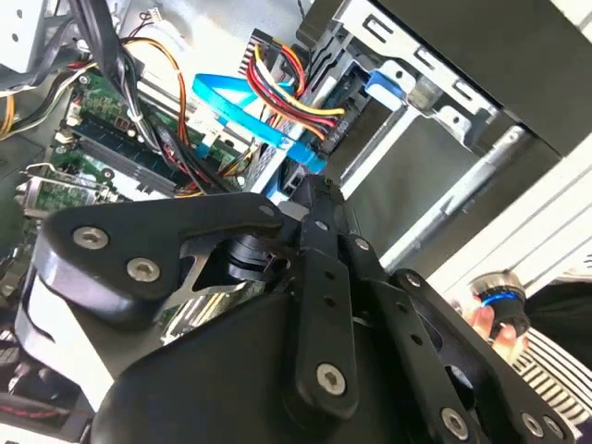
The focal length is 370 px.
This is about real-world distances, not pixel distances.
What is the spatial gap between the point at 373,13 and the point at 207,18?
0.196 m

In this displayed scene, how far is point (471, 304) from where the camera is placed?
42.3 centimetres

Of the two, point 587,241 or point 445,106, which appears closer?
point 445,106

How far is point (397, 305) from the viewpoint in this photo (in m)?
0.093

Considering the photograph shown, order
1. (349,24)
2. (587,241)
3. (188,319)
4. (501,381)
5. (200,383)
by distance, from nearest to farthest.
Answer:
(200,383)
(501,381)
(349,24)
(188,319)
(587,241)

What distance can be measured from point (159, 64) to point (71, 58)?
0.064m

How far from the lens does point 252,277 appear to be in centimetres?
10.7

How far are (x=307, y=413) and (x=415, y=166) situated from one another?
0.230m

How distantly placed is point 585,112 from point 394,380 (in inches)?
5.95

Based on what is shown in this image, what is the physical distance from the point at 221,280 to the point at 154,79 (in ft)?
0.858

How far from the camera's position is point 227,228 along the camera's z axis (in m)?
0.097

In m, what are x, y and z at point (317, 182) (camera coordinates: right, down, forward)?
(0.010, -0.015, 0.150)

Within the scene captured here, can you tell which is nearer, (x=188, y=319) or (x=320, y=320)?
(x=320, y=320)

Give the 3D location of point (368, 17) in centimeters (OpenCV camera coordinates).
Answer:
(2.8, -7.7, 13.8)

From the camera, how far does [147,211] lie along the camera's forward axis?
0.282 feet

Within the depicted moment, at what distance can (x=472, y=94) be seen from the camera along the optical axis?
0.154 metres

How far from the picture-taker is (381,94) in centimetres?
16.0

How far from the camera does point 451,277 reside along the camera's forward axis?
435mm

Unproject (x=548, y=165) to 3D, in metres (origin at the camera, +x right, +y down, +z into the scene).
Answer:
(0.116, -0.025, 0.166)

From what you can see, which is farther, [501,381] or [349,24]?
[349,24]

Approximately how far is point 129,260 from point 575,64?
0.175m

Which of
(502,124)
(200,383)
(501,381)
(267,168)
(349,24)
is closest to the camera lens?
(200,383)

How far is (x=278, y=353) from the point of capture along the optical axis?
0.232 ft
